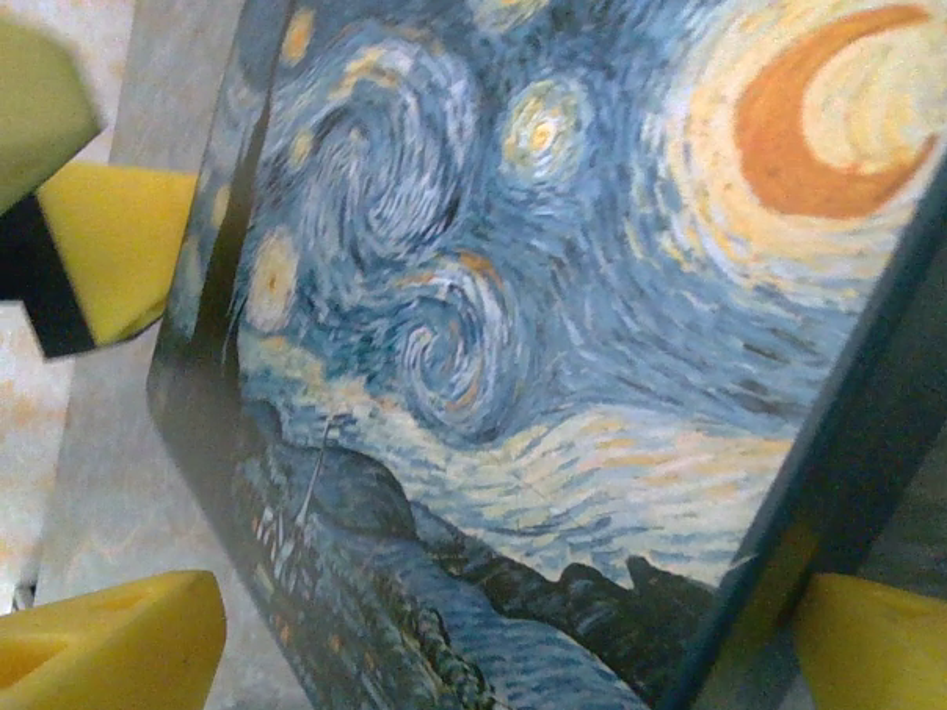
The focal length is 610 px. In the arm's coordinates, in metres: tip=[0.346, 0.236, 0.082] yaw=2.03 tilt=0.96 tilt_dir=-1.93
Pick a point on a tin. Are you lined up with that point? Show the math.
Tin: at (596, 345)
Going straight down, the gripper lands at: (510, 601)
Offset right in the picture ≈ 0.021 m
Offset up in the picture ≈ 0.035 m
Picture right, in the arm's axes = (cos(yaw), sin(yaw)) = (cos(2.03), sin(2.03)) = (-0.443, 0.896)
Picture up, in the arm's axes = (-sin(yaw), cos(yaw)) = (-0.896, -0.443)
Move = offset right × picture right + offset up × picture up = 0.021 × (-0.443, 0.896) + 0.035 × (-0.896, -0.443) = (-0.041, 0.003) m
Target = tip + move = (0.346, 0.236) + (-0.041, 0.003) = (0.305, 0.239) m
Distance to move = √((-0.041)² + 0.003²) = 0.041 m
Lined up (within 0.02 m)? 0.041 ≥ 0.02, so no
